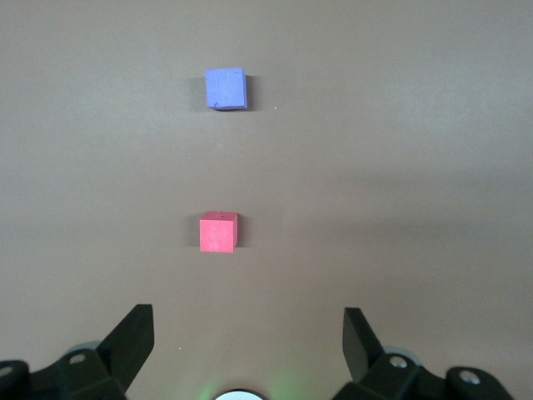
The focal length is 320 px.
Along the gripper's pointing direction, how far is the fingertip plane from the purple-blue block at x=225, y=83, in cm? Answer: 37.4
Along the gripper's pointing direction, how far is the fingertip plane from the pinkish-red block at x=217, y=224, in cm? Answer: 40.1
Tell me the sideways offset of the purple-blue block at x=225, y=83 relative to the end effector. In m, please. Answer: left: 0.061
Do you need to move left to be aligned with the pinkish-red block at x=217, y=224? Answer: Yes
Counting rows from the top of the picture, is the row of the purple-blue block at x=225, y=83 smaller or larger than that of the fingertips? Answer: Smaller
